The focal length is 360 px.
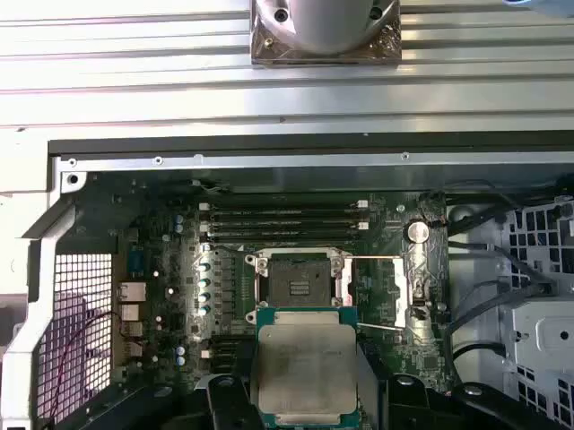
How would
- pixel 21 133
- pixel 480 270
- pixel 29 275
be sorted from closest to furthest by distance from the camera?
pixel 29 275 → pixel 480 270 → pixel 21 133

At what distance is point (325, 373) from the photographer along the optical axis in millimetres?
154

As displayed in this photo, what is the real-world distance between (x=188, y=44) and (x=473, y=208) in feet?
1.139

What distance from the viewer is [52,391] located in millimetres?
225

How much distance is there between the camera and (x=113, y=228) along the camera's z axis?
0.277m

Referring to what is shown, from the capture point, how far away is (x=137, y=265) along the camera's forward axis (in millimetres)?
337

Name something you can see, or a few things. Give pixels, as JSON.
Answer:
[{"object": "cpu cover", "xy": [400, 294]}]

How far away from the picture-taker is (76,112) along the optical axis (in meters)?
0.382

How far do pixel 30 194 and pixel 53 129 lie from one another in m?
0.223

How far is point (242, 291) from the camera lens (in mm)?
339

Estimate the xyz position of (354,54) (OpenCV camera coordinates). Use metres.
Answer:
(0.073, -0.172, 0.369)

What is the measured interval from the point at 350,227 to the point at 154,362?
0.740ft

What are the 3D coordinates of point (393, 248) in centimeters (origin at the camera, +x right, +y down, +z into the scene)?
(10.4, 2.8, 34.0)

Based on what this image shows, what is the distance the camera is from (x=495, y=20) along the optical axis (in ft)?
1.225

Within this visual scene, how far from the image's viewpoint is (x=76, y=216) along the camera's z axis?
0.716ft

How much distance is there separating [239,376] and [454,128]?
34.7 cm

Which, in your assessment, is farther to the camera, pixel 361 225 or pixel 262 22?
pixel 262 22

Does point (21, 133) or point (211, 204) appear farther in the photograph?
point (21, 133)
